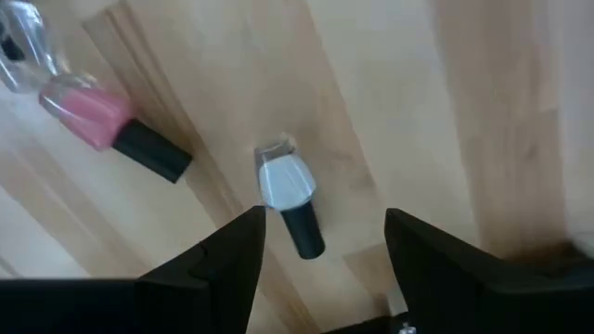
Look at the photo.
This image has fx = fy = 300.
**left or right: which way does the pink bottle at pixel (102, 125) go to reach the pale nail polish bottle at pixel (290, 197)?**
Right.

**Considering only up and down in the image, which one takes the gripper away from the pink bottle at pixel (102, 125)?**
Down.

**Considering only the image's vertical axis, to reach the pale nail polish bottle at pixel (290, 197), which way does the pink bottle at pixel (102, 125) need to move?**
Down.

